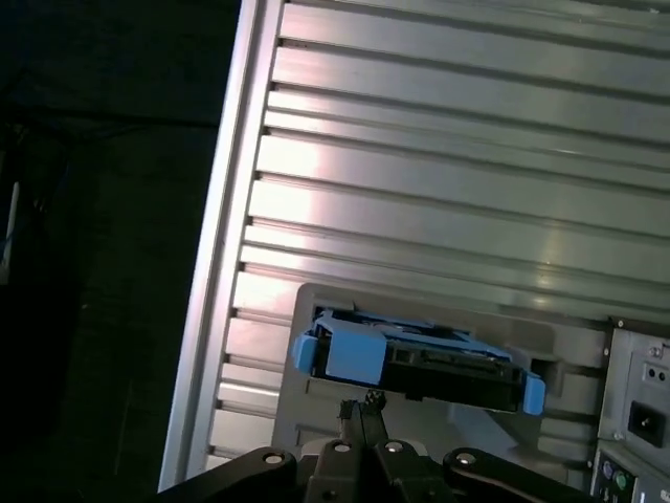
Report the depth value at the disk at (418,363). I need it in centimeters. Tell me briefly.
That's 19.8 centimeters.
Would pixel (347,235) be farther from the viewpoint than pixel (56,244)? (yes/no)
no
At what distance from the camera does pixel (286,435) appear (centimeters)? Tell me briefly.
33.8 centimeters from the camera.
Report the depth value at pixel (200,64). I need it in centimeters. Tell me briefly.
About 119.0 centimeters.
